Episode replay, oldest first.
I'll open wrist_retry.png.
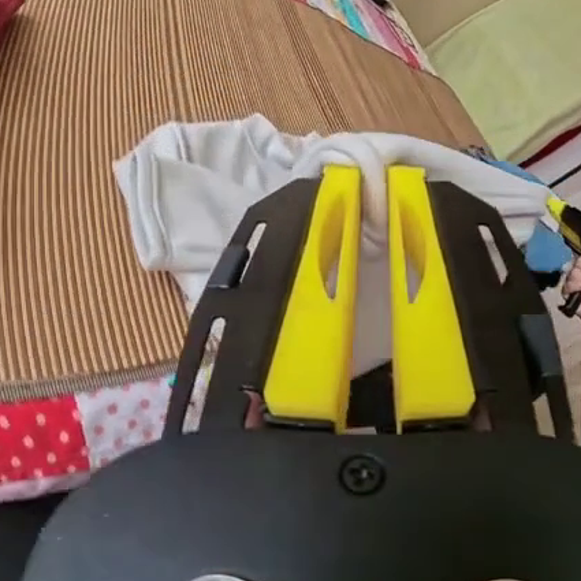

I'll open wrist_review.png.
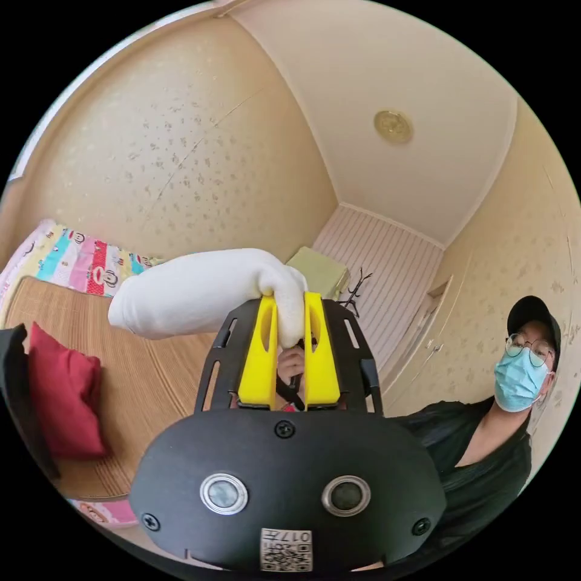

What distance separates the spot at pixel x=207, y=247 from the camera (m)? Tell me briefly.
Looks like 1.526 meters.

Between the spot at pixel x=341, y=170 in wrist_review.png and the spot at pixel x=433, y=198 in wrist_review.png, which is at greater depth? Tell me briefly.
That would be the spot at pixel x=341, y=170 in wrist_review.png.

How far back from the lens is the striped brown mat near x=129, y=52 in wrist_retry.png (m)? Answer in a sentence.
The striped brown mat near x=129, y=52 in wrist_retry.png sits about 0.404 meters away.

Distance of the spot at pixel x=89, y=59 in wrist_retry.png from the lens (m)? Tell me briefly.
0.362 meters, roughly.

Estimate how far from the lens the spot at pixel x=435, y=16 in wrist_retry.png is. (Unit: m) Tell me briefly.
Roughly 1.673 meters.

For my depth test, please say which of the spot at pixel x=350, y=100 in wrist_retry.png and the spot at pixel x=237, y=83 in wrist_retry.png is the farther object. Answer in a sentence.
The spot at pixel x=350, y=100 in wrist_retry.png is the farther one.

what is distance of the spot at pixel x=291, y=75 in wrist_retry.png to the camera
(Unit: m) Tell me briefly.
About 0.632 meters.

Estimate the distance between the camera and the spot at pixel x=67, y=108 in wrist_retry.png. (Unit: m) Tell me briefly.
That's 0.331 meters.

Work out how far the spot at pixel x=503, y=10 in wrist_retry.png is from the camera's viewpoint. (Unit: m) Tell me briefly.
I'd say 1.594 meters.

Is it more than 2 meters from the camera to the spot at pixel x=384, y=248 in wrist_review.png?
Yes.

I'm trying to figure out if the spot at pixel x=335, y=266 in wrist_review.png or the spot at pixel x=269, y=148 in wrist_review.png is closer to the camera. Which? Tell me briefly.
That would be the spot at pixel x=269, y=148 in wrist_review.png.

